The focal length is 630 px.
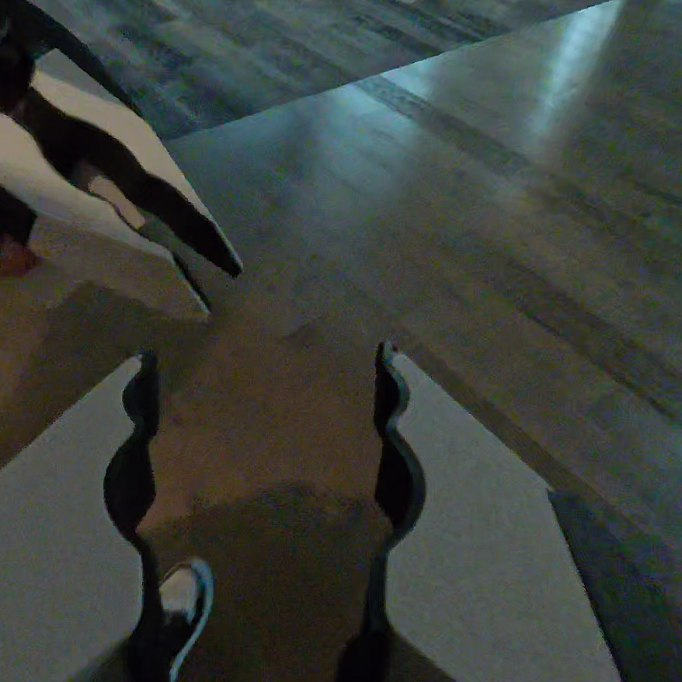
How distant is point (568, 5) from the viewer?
3643 millimetres

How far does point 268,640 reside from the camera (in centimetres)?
111.7

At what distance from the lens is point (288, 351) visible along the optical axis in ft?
5.459

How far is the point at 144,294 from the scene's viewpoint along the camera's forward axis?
0.207 m

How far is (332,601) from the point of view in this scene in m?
1.188
